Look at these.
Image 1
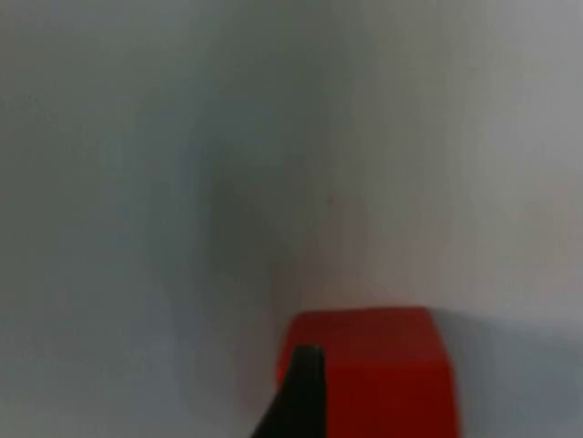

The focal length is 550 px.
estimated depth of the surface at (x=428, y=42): 18.9 cm
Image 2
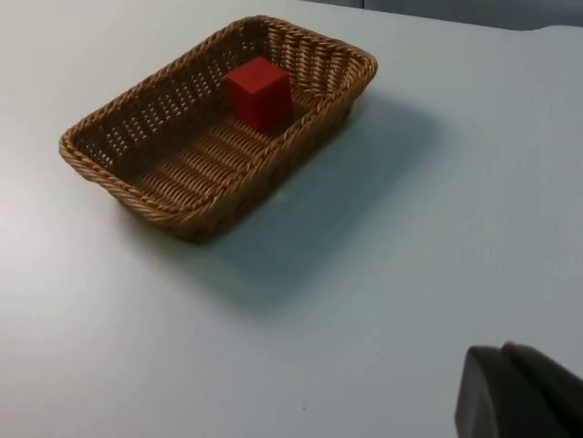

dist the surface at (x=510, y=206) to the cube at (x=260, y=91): 27.6 cm
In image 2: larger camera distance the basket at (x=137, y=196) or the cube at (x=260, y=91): The cube
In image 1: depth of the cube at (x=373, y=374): 15.7 cm
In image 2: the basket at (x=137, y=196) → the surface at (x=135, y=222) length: 7.4 cm
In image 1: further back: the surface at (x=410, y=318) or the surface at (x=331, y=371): The surface at (x=410, y=318)
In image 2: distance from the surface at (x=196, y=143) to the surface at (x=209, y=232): 13.7 cm
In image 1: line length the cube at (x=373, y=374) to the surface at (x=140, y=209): 11.1 cm
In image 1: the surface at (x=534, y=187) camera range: 19.0 cm
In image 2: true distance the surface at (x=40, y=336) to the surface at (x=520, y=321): 39.5 cm
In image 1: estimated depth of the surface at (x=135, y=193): 21.4 cm
